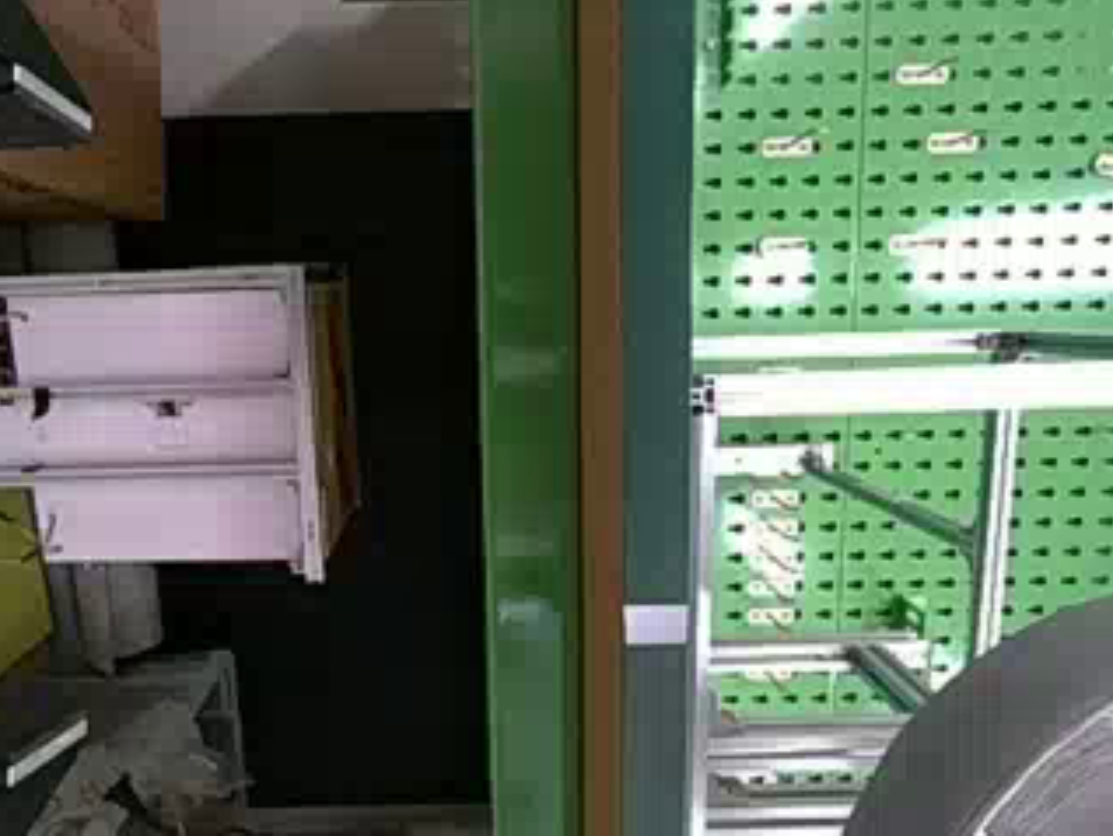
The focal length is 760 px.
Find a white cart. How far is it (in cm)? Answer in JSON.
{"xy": [148, 431], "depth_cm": 85.9}
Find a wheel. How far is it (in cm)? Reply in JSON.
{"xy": [1006, 732], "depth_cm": 25.3}
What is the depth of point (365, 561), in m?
1.291
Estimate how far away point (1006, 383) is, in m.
0.362
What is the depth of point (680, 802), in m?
0.356
